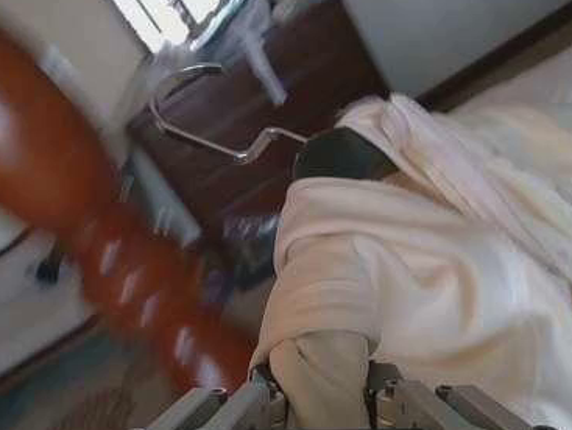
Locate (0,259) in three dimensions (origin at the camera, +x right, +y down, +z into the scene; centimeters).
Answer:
(-157.4, 24.6, 337.5)

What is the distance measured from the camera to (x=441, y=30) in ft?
11.145

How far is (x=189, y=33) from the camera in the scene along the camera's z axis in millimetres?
3140

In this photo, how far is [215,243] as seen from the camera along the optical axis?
3032 mm

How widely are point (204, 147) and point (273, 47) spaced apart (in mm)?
557

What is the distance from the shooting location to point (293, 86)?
2894mm

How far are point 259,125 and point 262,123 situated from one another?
0.016 meters

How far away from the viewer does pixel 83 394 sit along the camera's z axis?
10.208ft

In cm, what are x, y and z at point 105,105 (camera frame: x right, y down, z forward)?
(-94.8, -57.6, 324.2)

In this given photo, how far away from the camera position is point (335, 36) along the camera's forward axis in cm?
285.7

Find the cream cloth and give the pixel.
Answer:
(473,260)

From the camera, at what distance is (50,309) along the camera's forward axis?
10.520 feet

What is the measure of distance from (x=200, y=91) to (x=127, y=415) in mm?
1488

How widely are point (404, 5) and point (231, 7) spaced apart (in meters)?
0.942

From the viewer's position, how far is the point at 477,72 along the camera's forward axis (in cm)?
348.2
